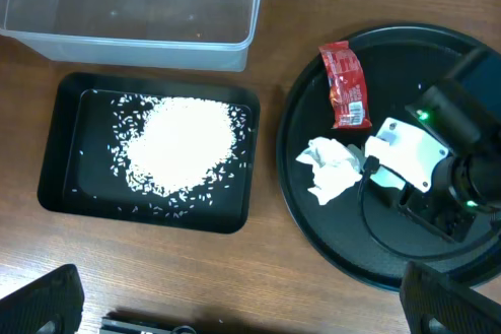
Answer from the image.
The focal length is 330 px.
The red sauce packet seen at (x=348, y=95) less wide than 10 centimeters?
yes

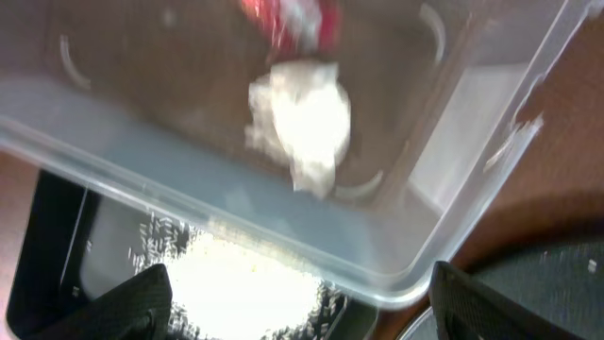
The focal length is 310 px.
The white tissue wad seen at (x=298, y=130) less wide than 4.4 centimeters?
no

